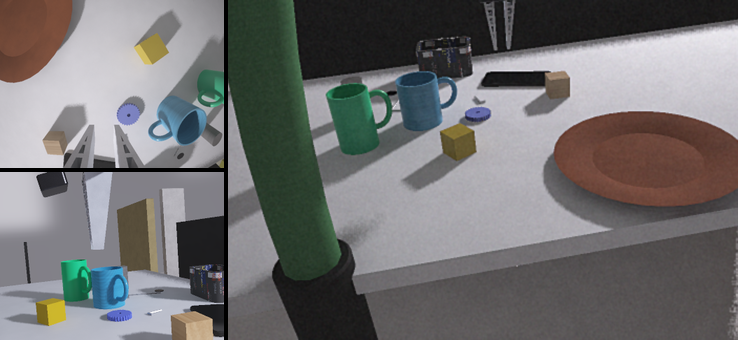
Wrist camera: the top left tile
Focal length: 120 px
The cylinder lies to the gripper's right.
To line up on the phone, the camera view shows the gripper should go down.
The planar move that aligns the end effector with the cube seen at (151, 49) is 7.7 centimetres right and 7.8 centimetres up.
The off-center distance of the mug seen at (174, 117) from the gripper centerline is 11.7 centimetres right.
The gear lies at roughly 23.3 centimetres from the camera.
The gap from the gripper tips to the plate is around 25.7 centimetres.
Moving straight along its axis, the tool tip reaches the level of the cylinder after 7.3 centimetres.
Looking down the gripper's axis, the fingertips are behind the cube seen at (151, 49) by 10.1 centimetres.
